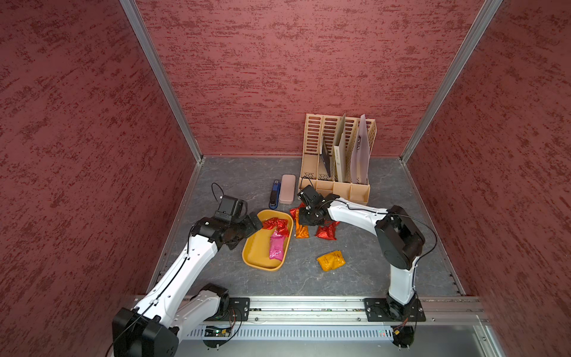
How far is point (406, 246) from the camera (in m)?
0.511
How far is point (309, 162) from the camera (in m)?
1.209
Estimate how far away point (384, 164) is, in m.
1.207
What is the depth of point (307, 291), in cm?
79.7
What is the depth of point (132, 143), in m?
0.755
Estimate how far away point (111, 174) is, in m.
0.663
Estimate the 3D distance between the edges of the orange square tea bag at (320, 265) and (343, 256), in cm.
9.5
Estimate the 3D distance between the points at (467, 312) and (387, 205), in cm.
47.3
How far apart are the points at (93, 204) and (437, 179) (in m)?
1.297
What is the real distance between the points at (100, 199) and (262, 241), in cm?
55.4
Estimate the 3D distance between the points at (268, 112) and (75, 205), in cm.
76.9
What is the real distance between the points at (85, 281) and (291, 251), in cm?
63.7
